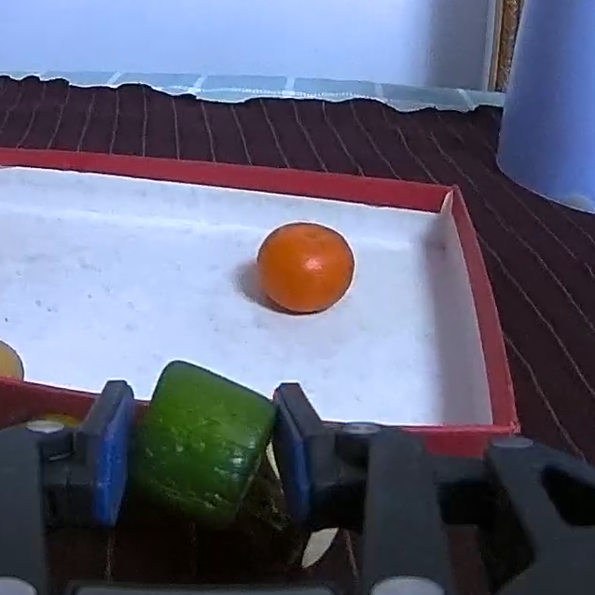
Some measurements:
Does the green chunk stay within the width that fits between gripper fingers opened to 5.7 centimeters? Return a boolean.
true
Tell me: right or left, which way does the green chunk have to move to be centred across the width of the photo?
right
